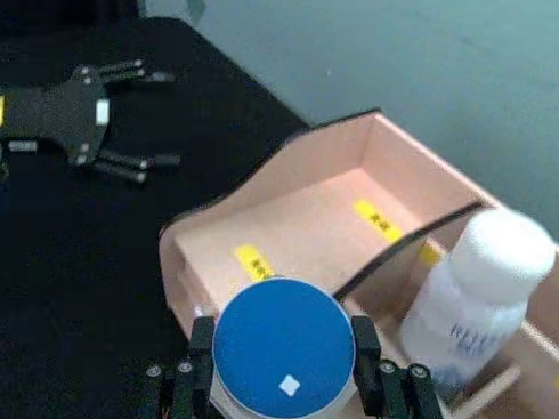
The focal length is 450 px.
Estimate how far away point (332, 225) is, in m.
0.33
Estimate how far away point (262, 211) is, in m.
0.34
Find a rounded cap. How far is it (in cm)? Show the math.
Pixel: (504, 254)
Endpoints: (481, 297), (526, 216)
Size in the image = √((526 - 481)² + (297 - 216)²) = 93 px
Actual size ≈ 4.0 cm
Distance from the camera = focal length × actual size / size in the image = 450 × 4.0 / 93 = 19.4 cm
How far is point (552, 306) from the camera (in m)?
0.27
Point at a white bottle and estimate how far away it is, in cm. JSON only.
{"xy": [471, 303], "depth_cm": 19.3}
